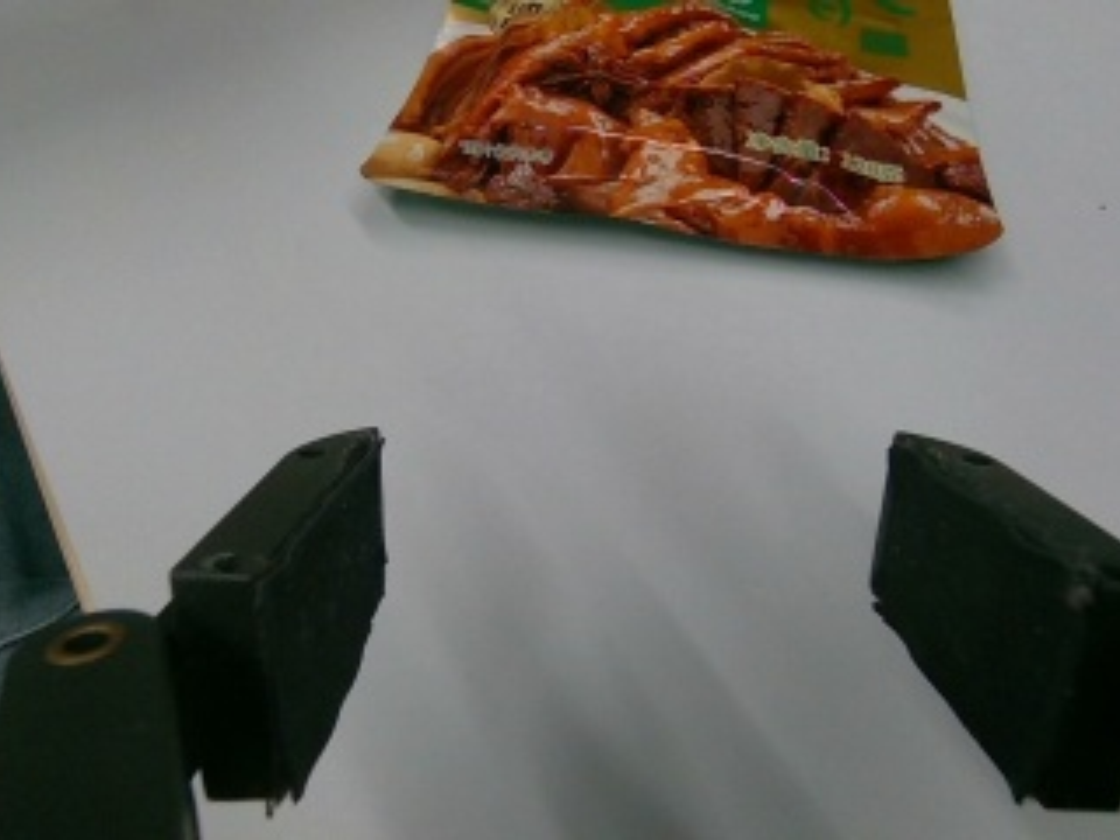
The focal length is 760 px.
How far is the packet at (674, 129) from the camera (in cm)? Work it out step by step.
Real size ≈ 16.3 cm
Edges: (390, 129), (967, 129)
Apparent size = 967 - 390 = 577 px
Depth = focal length · real size / apparent size = 760 · 16.3 / 577 = 21.5 cm
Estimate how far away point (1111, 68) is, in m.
0.23
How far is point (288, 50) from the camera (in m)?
0.26
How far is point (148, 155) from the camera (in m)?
0.23
